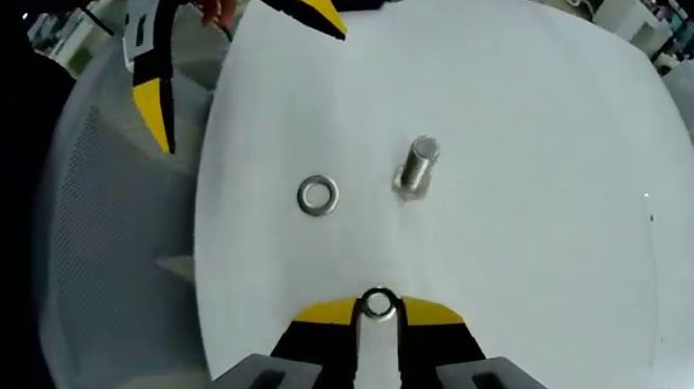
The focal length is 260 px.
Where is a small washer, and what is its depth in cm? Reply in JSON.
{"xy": [314, 181], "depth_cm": 22.1}
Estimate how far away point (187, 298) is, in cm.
18.7
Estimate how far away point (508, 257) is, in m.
0.20
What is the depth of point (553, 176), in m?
0.22
